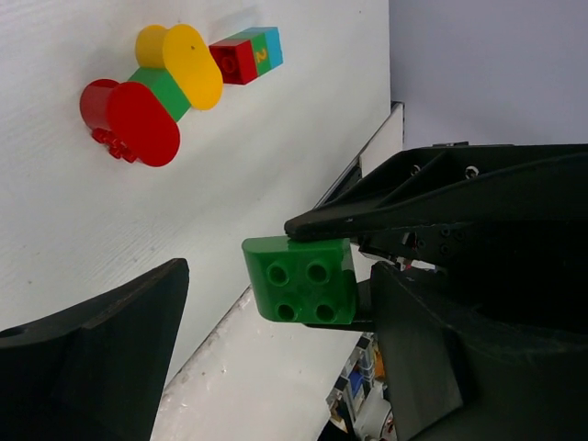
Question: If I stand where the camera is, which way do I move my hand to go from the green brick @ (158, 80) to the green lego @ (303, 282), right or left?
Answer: right

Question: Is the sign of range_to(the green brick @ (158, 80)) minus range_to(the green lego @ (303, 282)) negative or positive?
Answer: positive

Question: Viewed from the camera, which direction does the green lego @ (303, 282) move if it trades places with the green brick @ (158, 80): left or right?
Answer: left

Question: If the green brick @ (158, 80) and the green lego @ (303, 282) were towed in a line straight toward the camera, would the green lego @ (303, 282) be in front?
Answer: yes

